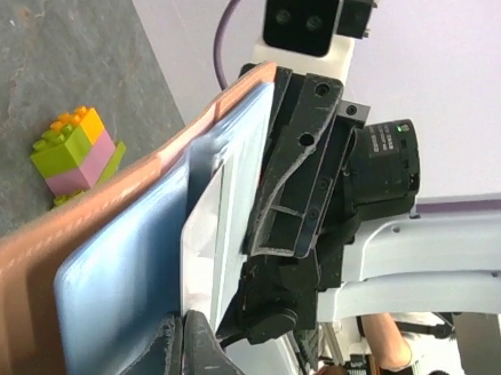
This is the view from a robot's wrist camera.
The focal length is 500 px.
Input: Determine the length of the green brick @ x=62, y=149. [cm]
Output: Roughly 4.3 centimeters
Input: Does a 6.2 centimeters opening suffice to grasp the green brick @ x=62, y=149 across its width?
Output: Yes
